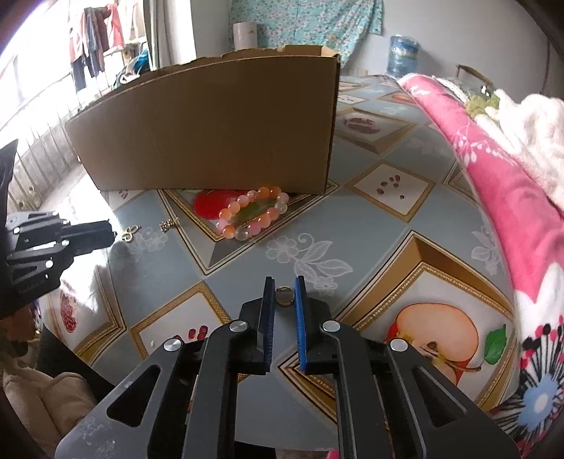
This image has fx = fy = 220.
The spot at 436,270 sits five inches from the camera.
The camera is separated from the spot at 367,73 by fifty-seven inches.
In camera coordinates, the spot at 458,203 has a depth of six inches.
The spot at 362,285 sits five inches from the camera.
